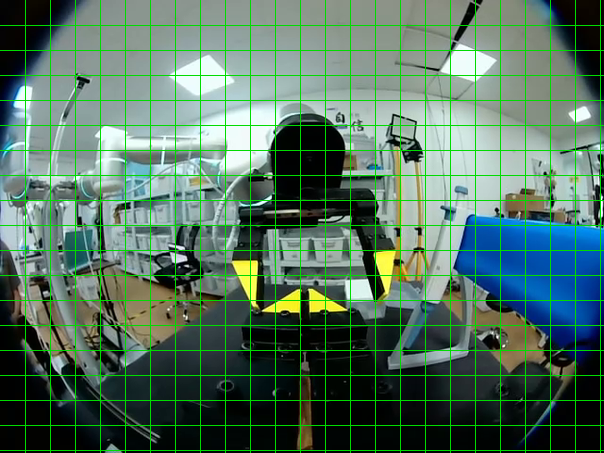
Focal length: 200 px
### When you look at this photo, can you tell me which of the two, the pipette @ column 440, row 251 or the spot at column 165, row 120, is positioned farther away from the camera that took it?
spot at column 165, row 120

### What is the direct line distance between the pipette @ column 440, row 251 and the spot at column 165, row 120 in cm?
374

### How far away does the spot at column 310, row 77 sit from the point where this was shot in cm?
197

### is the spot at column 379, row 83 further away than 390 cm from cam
no

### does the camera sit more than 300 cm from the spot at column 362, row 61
no

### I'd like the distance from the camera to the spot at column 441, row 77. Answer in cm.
156

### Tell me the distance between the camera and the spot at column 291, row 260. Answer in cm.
192

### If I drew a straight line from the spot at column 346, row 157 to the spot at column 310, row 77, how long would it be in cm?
112

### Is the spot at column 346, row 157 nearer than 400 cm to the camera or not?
yes

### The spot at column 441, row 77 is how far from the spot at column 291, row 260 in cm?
286

